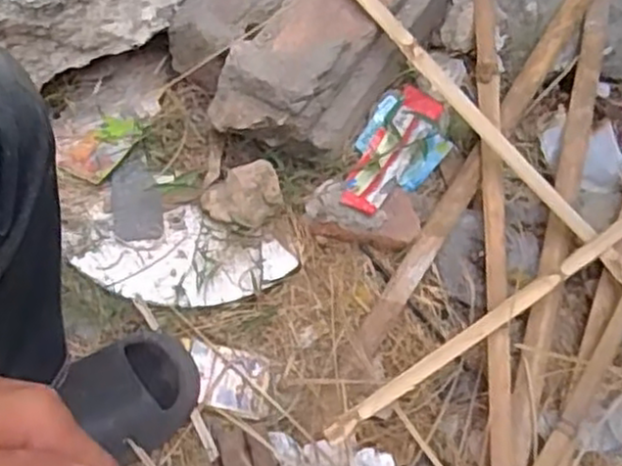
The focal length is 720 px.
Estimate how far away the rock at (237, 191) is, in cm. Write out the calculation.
Opposite edges: (200, 196), (283, 197)
True size ≈ 10.3 cm
Size in pixels = √((283 − 200)² + (197 − 196)²) = 83 px
Distance from the camera = focal length × true size / size in pixels = 720 × 10.3 / 83 = 89.3 cm
